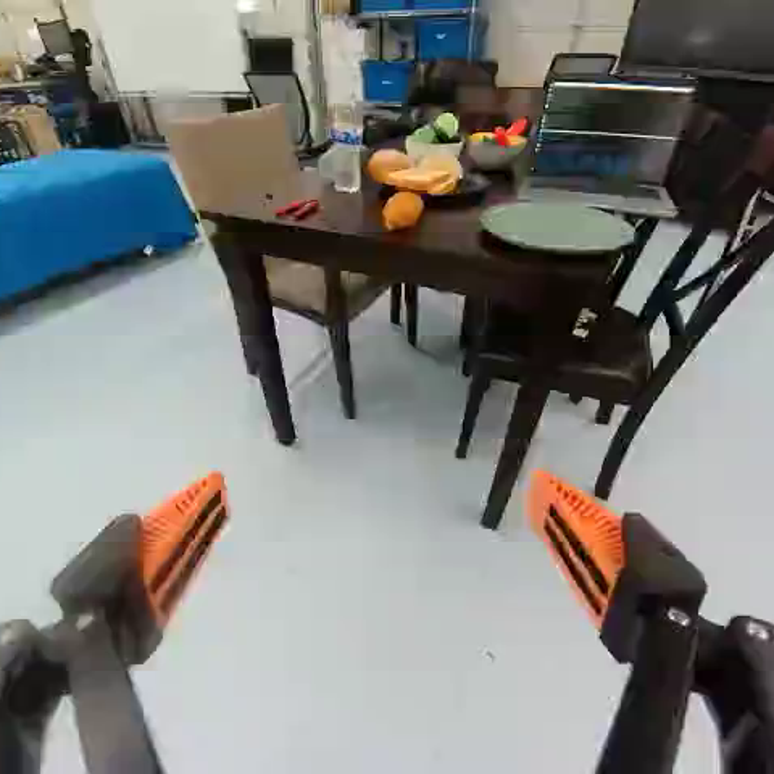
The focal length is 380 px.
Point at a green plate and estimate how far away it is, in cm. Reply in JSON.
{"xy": [557, 226], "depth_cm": 66.6}
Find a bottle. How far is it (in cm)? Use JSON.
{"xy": [347, 150], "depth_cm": 82.1}
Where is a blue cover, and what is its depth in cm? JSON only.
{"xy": [7, 242], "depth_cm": 166.1}
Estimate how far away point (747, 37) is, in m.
2.341
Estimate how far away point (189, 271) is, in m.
2.211
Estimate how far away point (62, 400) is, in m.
1.387
